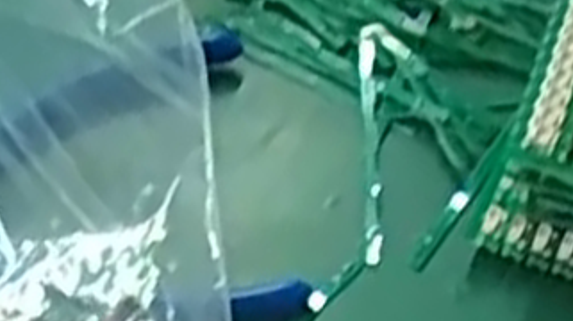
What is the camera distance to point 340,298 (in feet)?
1.233

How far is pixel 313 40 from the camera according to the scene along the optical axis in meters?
0.439

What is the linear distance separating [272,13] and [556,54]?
116 mm

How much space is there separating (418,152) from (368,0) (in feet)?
0.193

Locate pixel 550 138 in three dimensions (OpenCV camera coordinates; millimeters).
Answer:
(70, -6, 348)

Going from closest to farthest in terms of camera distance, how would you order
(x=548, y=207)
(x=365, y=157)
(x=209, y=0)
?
(x=548, y=207) < (x=365, y=157) < (x=209, y=0)

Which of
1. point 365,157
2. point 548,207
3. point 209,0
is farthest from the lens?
point 209,0

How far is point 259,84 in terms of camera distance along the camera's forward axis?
432 mm

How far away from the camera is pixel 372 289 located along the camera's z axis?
378mm

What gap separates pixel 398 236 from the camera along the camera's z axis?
386mm

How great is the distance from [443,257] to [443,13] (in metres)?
0.097

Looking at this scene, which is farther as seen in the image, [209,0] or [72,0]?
[209,0]

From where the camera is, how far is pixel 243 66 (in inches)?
17.12

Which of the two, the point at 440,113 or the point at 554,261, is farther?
the point at 440,113

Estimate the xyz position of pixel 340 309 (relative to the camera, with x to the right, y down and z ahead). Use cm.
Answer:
(1.5, 4.2, 37.5)

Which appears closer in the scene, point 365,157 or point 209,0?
point 365,157

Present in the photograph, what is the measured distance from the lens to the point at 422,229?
1.276 ft

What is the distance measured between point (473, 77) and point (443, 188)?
4.6cm

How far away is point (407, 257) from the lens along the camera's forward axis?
38.3cm

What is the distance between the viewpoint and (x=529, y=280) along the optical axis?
1.222 ft

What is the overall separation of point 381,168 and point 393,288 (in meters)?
0.041

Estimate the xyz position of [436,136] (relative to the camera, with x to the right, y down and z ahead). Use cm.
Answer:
(4.7, -0.7, 41.2)
